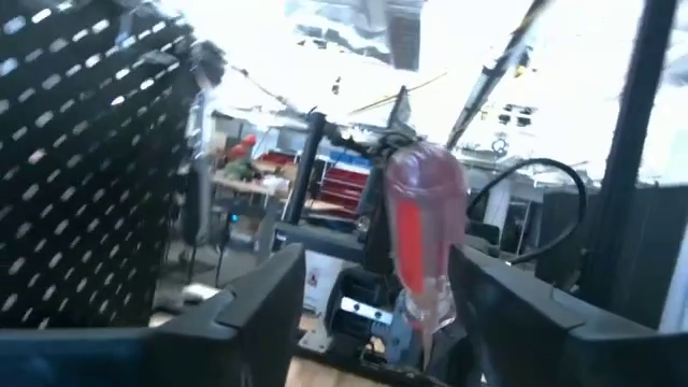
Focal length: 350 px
Say the move that gets the fingers lined up with the peg board at (94, 103). [cm] No need to be exact. Write numbers in words.
twenty centimetres to the left, then three centimetres up
7 centimetres forward along the gripper axis — would that still leave it short of the peg board at (94, 103)? Reply YES or NO.
YES
